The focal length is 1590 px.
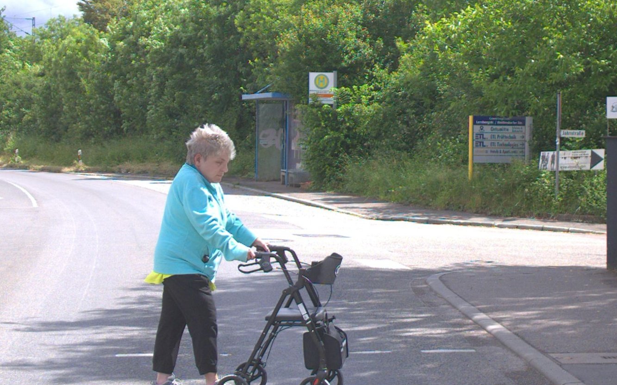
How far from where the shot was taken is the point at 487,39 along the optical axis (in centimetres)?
4200

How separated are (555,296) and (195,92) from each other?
51.4 m

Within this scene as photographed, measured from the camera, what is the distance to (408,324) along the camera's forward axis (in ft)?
41.5

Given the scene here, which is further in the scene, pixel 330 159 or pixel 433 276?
pixel 330 159

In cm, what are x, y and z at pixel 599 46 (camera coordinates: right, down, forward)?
(646, -322, 3529)

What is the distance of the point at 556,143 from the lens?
35.9 meters

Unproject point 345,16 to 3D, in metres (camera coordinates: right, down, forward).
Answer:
(1.07, -5.15, 46.58)

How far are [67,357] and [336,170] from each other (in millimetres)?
34555

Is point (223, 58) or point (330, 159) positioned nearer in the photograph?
point (330, 159)

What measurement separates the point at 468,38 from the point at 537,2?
1.80 metres

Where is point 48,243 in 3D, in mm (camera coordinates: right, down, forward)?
(-3793, 739, 23114)

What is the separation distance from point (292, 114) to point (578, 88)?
16730mm

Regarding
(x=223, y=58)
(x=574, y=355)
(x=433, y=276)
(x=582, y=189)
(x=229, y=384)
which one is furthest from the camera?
(x=223, y=58)

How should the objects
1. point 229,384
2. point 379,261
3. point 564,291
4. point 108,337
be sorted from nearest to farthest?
point 229,384
point 108,337
point 564,291
point 379,261

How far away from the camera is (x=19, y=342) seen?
11.7 meters

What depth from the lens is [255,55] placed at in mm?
61007

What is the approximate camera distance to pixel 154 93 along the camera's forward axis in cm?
7724

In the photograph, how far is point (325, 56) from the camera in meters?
46.1

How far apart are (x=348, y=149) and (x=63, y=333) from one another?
33023mm

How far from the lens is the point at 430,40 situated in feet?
152

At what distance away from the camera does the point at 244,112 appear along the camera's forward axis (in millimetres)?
61329

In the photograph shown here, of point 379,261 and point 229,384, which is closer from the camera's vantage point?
point 229,384

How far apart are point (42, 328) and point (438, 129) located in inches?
1227
